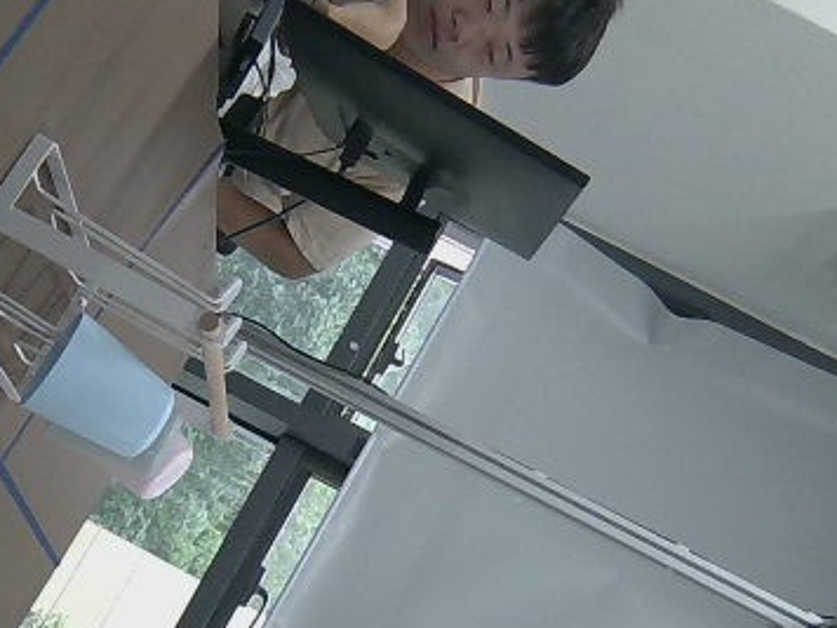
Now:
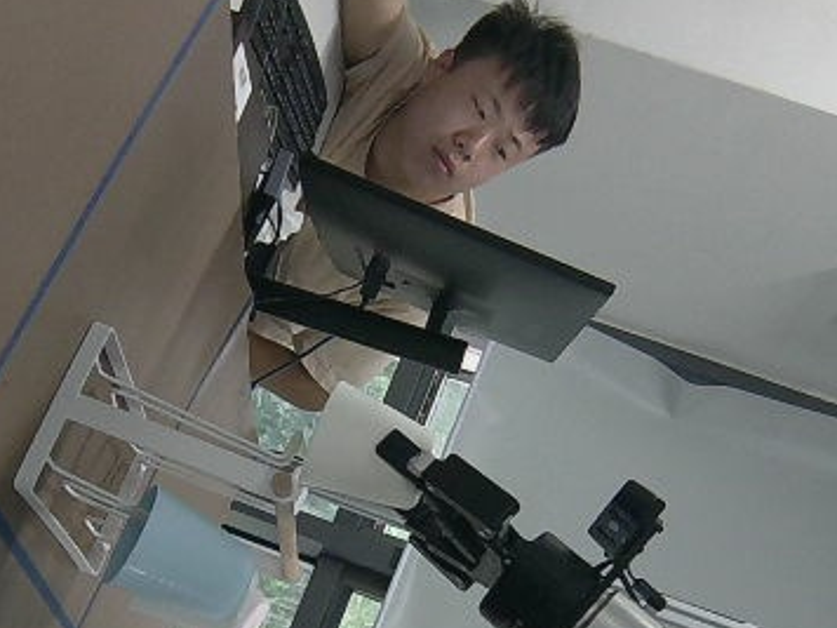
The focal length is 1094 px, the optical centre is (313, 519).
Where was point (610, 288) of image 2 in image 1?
[585, 179]
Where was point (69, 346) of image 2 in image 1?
[6, 156]
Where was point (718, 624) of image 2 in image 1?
[650, 541]
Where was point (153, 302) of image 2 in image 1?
[108, 126]
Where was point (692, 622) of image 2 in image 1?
[625, 536]
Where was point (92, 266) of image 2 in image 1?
[38, 73]
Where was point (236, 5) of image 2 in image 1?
out of view
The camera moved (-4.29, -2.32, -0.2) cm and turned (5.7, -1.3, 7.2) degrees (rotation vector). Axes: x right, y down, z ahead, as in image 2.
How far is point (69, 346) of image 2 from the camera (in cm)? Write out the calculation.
Match in image 1: (6, 156)
Lens distortion: small
Corrected for the turn = (6, 156) rotated by (-5.7, 1.3, -7.2) degrees = (5, 313)
Parallax in x = 5 - 69 = -64 px
Pixels from centre = 5 - 313 = -308 px
Depth = (focal length * move right - pixels from centre * move ahead) / parallax = (1094 * (-4.29) - (-308) * (-0.2)) / (-64) = (-4693.26 - 61.6) / (-64) = -4754.86 / (-64) = 74.3 cm
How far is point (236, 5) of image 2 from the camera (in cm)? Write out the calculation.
Match in image 1: out of view, so can't triangulate
Estimated depth ≈ 110.2 cm
